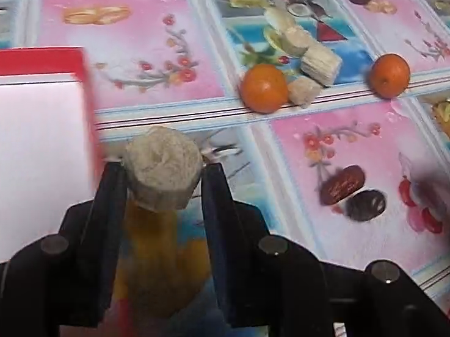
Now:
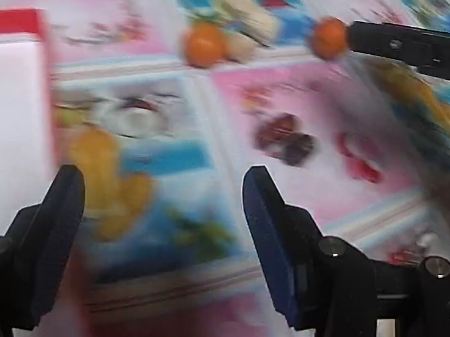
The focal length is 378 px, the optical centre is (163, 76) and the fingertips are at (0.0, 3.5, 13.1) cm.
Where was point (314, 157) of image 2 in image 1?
[380, 211]
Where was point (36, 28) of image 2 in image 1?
[75, 69]
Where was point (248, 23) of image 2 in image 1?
[306, 61]
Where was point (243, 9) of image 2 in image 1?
[298, 44]
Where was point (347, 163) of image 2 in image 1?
[412, 215]
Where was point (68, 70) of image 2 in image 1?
[113, 117]
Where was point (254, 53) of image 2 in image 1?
[314, 95]
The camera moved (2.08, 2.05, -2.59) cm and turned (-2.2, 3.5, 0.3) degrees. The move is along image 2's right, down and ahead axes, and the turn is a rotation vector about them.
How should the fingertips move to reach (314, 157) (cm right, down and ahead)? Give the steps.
In image 1: (380, 211)
Lens distortion: too large to triangulate
Depth ≈ 22.9 cm
Right of the camera ≈ 9.8 cm
Down from the camera ≈ 5.3 cm
From the fingertips = (right, down, depth) - fingertips = (9.8, 5.3, 22.9) - (0.0, 3.5, 13.1) = (9.8, 1.8, 9.8) cm
Between the fingers? no
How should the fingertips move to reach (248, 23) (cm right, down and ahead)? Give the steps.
In image 1: (306, 61)
Lens distortion: too large to triangulate
Depth ≈ 28.5 cm
Right of the camera ≈ 6.6 cm
Down from the camera ≈ -4.1 cm
From the fingertips = (right, down, depth) - fingertips = (6.6, -4.1, 28.5) - (0.0, 3.5, 13.1) = (6.6, -7.6, 15.4) cm
Between the fingers? no
